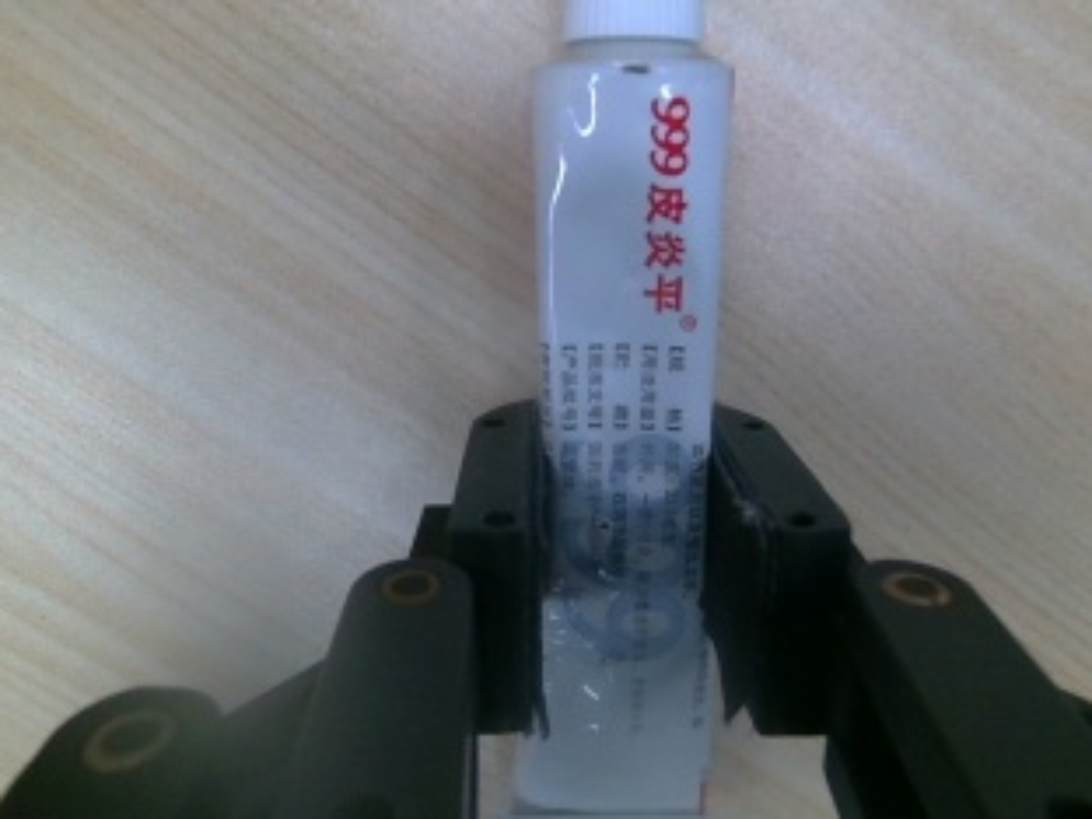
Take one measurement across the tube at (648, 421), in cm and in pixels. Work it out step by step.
Real size ≈ 1.8 cm
Edge pixels: (543, 417), (711, 424)
Size in pixels = sqrt((711 - 543)^2 + (424 - 417)^2) = 168 px
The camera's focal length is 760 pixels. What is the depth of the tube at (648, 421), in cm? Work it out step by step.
Distance = focal length * real size / size in pixels = 760 * 1.8 / 168 = 8.1 cm
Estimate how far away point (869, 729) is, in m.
0.07
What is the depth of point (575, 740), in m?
0.09
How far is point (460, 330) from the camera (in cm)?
10.1
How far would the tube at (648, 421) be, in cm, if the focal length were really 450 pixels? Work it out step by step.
Distance = focal length * real size / size in pixels = 450 * 1.8 / 168 = 4.8 cm
